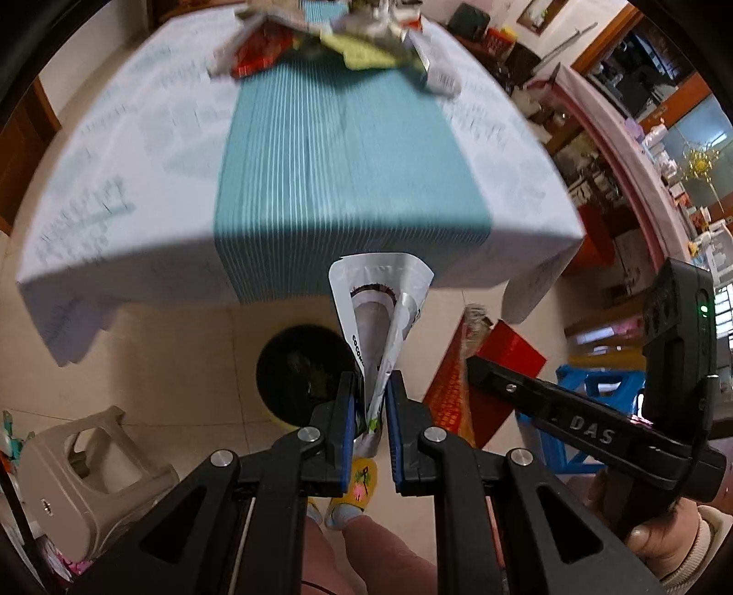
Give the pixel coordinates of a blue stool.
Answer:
(595, 393)

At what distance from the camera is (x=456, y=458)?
61 mm

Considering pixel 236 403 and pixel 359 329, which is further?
pixel 236 403

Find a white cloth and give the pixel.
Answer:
(114, 182)

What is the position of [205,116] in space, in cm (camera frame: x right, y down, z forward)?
(-14.7, -17.8, 18.3)

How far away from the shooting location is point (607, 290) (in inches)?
51.61

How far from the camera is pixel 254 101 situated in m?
0.199

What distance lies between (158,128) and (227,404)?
0.715 metres

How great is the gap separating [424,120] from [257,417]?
30.58 inches

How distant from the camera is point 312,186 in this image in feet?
0.616

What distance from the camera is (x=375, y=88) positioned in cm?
24.2

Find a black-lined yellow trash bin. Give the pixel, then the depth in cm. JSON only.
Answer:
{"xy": [298, 371], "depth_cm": 69.4}

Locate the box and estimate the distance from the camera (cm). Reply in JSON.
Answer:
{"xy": [463, 380], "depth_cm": 15.8}

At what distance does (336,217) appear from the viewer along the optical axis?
0.612 feet

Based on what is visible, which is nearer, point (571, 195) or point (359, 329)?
point (359, 329)

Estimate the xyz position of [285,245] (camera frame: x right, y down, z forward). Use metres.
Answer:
(-0.057, -0.046, 0.192)

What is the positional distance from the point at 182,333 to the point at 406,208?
2.561 ft

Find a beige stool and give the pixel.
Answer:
(87, 471)

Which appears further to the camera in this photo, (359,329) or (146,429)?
(146,429)

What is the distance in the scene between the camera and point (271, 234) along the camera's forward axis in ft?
0.586

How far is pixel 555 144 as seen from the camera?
91.2 centimetres

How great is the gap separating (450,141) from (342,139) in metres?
0.115
